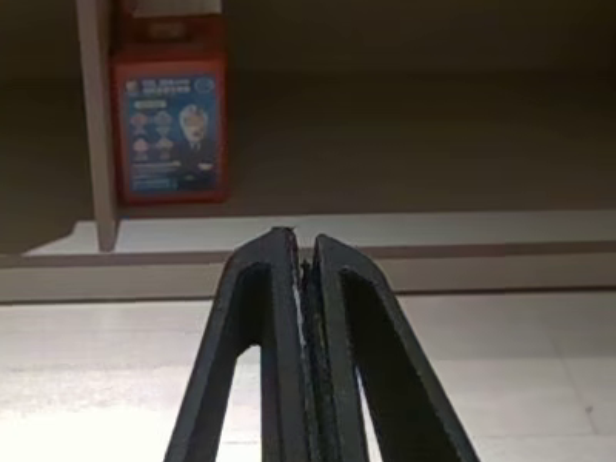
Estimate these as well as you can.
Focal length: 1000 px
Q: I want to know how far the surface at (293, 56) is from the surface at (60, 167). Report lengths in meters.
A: 0.448 meters.
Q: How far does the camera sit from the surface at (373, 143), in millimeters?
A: 1426 millimeters.
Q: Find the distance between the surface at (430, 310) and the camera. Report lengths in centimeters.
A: 124.0 centimeters.
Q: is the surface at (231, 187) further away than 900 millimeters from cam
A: Yep.
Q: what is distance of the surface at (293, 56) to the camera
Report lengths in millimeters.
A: 1604 millimeters.
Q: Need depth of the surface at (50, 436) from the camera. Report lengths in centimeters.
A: 102.5 centimeters.
